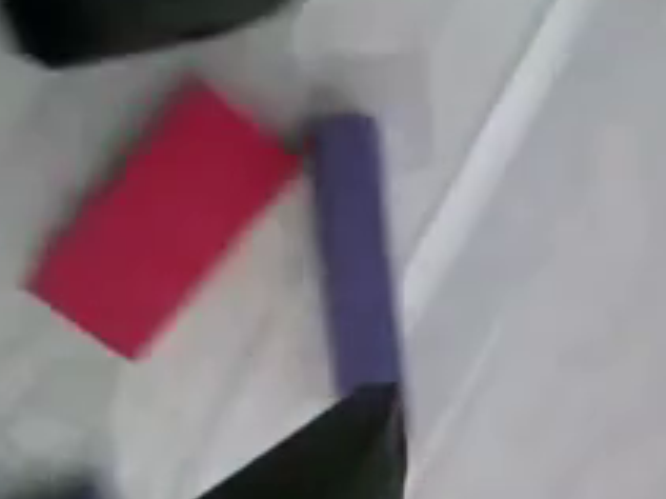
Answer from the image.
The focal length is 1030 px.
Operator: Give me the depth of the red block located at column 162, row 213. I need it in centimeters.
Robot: The red block located at column 162, row 213 sits about 23.6 cm away.
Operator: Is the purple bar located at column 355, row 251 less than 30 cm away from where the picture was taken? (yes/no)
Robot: Yes
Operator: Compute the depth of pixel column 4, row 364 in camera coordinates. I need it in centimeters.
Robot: About 25.4 cm.
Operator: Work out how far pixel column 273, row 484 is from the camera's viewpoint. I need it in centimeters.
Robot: Looks like 8.3 cm.
